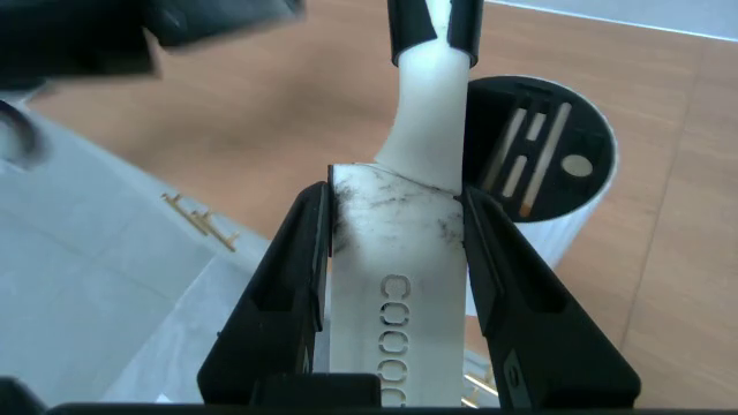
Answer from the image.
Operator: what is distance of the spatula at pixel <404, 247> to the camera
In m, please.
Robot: 0.133
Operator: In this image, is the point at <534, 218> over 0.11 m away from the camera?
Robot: yes
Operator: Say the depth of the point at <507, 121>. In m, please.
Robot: 0.301
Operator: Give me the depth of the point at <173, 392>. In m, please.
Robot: 1.318
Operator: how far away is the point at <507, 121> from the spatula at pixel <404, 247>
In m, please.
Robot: 0.213
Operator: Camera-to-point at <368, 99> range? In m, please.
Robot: 0.653
